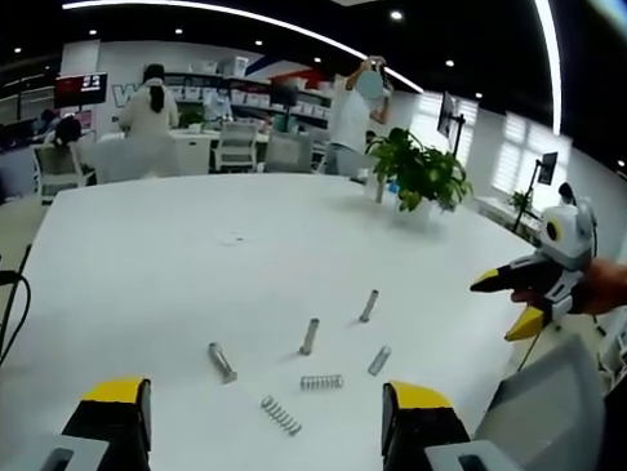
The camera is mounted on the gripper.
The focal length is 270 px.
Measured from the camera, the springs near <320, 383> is 29.9 cm away.
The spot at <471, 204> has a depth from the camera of 449.7 cm.
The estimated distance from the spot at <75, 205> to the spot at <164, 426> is 76.9 cm.
